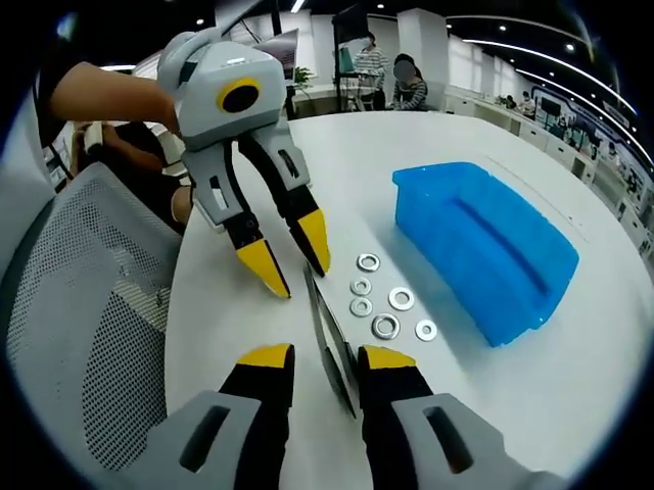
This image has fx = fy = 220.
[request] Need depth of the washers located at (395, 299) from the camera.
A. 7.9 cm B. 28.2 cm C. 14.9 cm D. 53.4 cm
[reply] C. 14.9 cm
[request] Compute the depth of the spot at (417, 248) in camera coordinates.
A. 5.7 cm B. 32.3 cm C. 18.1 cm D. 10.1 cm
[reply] C. 18.1 cm
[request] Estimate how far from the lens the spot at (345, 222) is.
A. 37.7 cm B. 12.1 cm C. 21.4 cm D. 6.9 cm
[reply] C. 21.4 cm
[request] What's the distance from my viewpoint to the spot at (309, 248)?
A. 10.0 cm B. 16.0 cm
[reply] B. 16.0 cm
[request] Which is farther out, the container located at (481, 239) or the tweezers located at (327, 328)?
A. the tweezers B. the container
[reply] B. the container
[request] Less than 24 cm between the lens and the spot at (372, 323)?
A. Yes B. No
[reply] A. Yes
